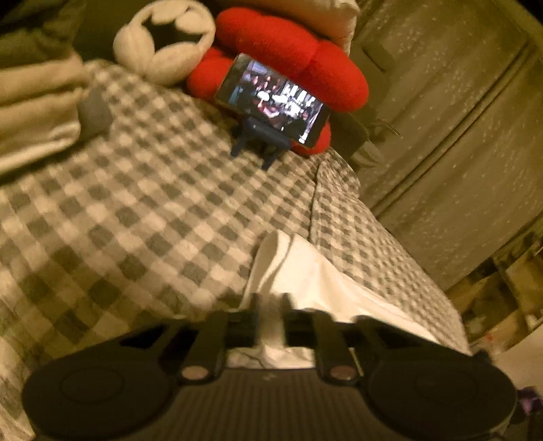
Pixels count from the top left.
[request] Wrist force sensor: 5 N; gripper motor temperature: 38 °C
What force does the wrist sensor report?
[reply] 5 N
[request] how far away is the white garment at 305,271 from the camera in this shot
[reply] 19.7 centimetres
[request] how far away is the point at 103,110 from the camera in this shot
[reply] 18.7 centimetres
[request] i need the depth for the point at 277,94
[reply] 30.4 centimetres
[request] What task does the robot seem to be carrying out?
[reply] It seems to be handling or folding a piece of white cloth on a bed.
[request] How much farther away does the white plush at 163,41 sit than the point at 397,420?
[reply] 26.4 centimetres
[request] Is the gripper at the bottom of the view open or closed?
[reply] The gripper looks open, with a gap between its two dark fingers.
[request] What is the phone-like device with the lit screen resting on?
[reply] A small dark stand
